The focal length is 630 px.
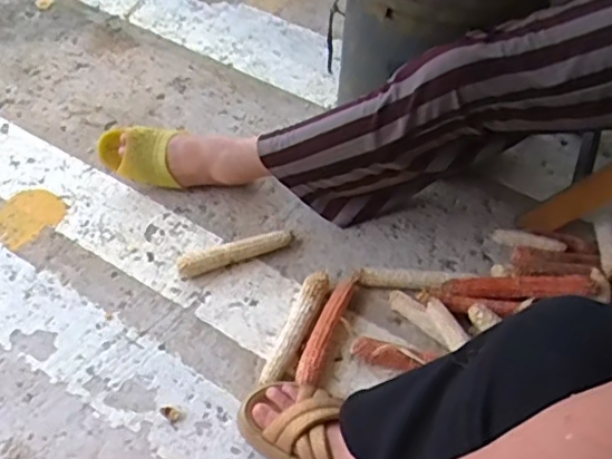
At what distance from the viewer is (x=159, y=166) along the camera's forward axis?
41.50 inches

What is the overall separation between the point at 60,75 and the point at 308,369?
2.762 feet

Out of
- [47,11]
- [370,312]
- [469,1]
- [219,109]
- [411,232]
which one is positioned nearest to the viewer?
[469,1]

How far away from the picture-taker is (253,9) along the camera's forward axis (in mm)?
1526

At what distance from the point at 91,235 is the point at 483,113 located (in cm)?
62.0

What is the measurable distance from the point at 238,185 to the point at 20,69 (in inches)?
23.10

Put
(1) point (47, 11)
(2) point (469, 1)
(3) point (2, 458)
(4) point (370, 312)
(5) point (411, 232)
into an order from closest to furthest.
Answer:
1. (3) point (2, 458)
2. (2) point (469, 1)
3. (4) point (370, 312)
4. (5) point (411, 232)
5. (1) point (47, 11)

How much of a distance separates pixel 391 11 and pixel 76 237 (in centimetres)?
59.6

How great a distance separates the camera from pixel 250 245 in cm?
98.1

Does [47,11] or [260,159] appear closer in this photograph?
[260,159]

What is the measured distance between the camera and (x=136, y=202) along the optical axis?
3.465 ft

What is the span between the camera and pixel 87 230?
1.006m

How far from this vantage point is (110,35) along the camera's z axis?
140.8cm

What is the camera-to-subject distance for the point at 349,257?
1005 mm

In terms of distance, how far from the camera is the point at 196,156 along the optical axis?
1.025 metres

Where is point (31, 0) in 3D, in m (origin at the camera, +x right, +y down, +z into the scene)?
(-0.658, -0.550, 1.485)

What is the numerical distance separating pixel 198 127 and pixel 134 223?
0.854 ft

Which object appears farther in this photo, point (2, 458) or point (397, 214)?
point (397, 214)

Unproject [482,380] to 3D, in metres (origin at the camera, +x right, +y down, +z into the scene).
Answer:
(0.118, 0.101, 0.428)

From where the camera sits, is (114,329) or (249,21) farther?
(249,21)

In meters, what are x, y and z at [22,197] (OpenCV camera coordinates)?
(-0.478, -0.054, 1.045)

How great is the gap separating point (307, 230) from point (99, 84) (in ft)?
1.847

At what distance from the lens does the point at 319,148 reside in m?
0.937
